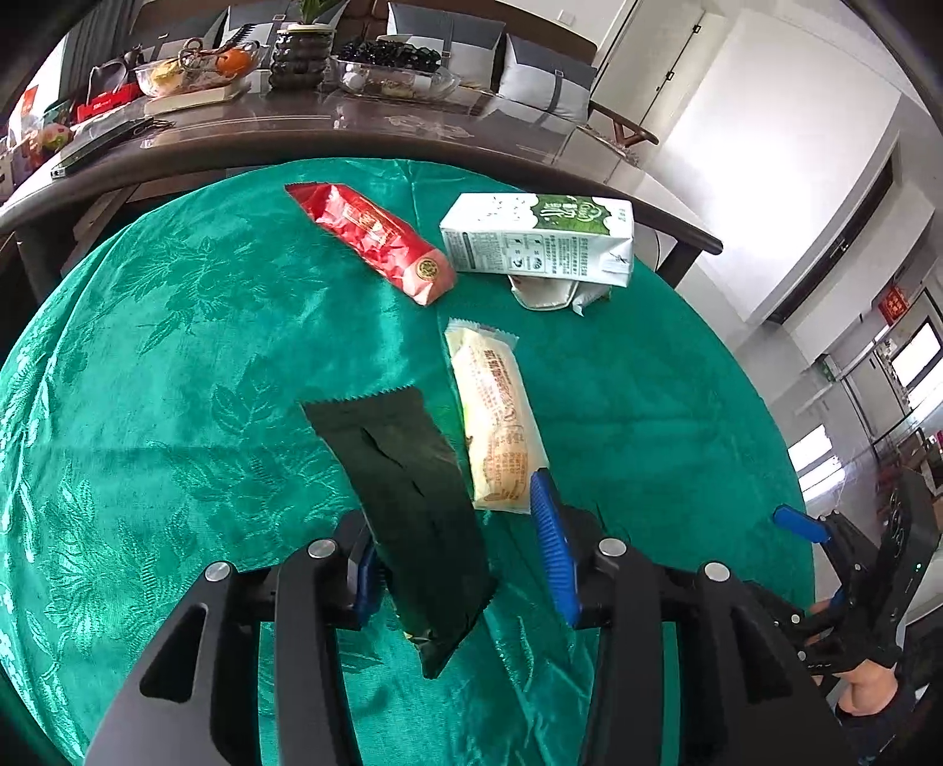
the pale yellow wrapper width - 2.9 centimeters
pixel of the red wrapper - [372, 236]
dark green wrapper pixel - [407, 501]
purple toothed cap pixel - no purple toothed cap visible
milk carton position in the image - [540, 242]
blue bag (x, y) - blue bag not visible
